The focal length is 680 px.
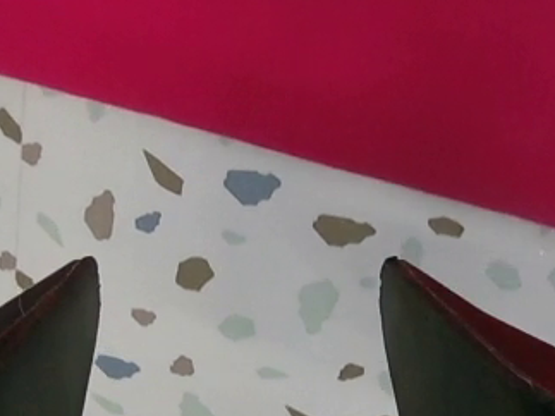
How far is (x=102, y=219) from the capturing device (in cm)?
24.0

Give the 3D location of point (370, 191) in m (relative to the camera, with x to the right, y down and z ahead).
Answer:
(0.028, -0.005, 0.206)

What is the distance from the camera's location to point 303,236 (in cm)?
21.9

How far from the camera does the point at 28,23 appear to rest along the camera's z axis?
0.687 feet

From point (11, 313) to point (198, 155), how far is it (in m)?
0.118

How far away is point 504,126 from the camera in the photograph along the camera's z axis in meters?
0.184

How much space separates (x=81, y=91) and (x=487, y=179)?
0.128 metres

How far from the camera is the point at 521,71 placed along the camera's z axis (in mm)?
177

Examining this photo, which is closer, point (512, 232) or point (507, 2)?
point (507, 2)

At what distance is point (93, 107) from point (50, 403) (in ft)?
0.434

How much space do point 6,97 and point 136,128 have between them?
0.051m

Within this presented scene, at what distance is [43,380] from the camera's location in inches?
4.19

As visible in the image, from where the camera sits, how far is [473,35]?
0.176 meters

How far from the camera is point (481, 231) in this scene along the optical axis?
0.201m

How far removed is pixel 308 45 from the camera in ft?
0.618

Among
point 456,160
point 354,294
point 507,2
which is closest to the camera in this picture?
point 507,2

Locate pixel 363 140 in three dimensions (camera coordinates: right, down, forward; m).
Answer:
(0.025, -0.020, 0.196)

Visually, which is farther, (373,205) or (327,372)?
(327,372)

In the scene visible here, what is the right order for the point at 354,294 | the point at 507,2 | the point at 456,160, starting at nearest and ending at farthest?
the point at 507,2 → the point at 456,160 → the point at 354,294

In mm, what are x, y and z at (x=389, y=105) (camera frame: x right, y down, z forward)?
(31, -29, 190)

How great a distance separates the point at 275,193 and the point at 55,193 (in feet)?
0.275

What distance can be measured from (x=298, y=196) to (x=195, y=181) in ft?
0.115
